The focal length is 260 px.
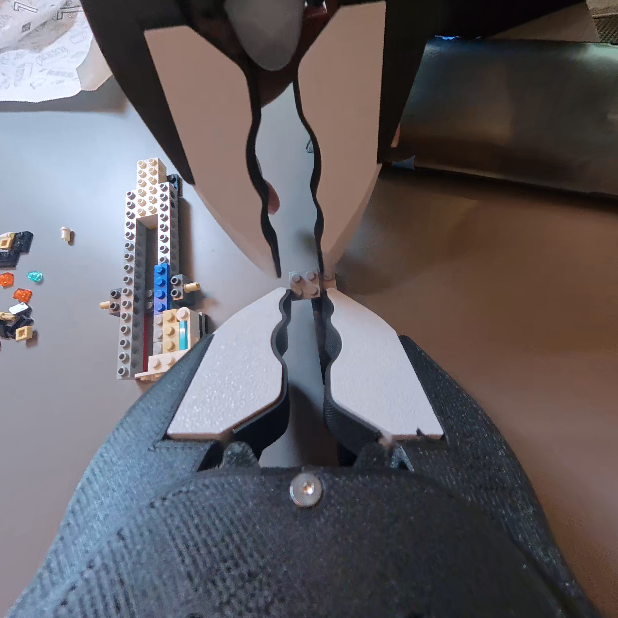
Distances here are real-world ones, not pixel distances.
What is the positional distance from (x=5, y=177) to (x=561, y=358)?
0.419m

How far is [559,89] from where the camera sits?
6.20 inches

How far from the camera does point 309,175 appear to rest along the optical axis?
18.3cm

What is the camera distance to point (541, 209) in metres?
0.153

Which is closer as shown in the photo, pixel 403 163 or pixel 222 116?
pixel 222 116

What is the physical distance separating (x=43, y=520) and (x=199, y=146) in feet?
0.687

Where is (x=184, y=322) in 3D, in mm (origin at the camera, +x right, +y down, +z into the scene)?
(-68, 7, 143)

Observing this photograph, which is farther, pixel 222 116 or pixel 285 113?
pixel 285 113

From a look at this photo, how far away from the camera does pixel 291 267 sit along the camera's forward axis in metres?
0.165

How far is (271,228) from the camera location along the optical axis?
0.121 m

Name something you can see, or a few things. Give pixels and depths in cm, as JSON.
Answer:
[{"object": "table", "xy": [79, 138], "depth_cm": 22.5}]

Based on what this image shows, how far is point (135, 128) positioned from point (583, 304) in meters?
0.332

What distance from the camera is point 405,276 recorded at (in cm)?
15.4

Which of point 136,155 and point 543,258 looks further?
point 136,155

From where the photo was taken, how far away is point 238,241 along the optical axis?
0.118m

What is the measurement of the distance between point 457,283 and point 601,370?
0.245 feet

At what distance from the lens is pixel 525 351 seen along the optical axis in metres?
0.134

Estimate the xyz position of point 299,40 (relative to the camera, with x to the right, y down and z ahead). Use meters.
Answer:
(-0.004, -0.100, 0.098)
